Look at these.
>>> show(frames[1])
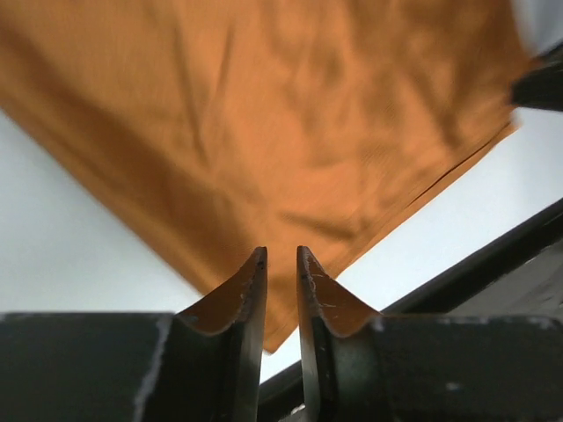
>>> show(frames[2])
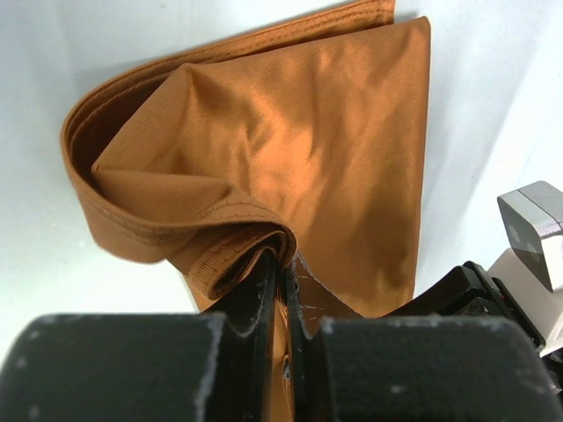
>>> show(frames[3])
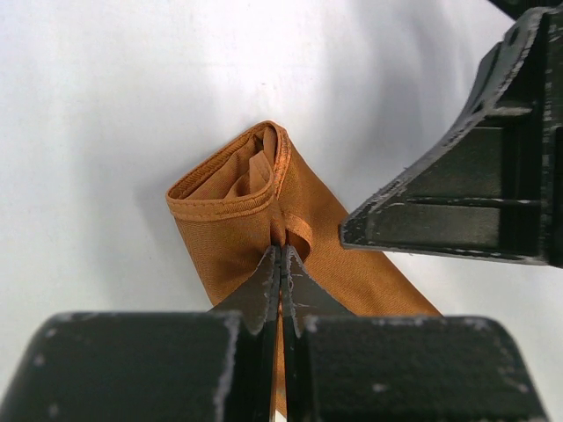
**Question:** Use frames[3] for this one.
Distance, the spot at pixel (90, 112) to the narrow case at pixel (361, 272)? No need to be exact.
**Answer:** 0.17 meters.

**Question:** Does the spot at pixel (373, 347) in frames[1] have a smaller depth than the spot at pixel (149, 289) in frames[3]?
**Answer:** Yes.

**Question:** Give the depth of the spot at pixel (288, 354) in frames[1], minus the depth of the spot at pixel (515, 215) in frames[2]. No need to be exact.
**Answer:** 0.07 meters.

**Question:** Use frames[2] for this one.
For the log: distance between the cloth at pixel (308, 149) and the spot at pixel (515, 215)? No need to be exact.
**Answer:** 0.11 meters.

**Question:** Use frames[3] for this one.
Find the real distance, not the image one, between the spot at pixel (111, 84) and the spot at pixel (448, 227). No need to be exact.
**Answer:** 0.18 meters.

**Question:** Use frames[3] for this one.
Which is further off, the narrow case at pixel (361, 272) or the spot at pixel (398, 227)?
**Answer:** The narrow case at pixel (361, 272).

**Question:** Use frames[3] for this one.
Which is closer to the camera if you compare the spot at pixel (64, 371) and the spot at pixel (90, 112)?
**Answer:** The spot at pixel (64, 371).

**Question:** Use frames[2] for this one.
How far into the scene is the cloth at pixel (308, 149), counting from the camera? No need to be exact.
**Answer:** 0.19 meters.

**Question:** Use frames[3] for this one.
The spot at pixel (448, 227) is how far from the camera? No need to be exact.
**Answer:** 0.15 meters.

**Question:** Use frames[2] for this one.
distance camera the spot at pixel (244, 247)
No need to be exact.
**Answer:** 0.11 meters.

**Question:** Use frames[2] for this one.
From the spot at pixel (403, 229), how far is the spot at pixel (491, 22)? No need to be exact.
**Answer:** 0.15 meters.

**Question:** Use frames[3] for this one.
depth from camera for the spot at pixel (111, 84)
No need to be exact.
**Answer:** 0.18 meters.

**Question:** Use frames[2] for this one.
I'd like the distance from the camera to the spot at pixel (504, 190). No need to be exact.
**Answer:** 0.34 meters.

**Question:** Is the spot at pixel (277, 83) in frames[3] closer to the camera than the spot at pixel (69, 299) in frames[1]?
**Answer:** No.

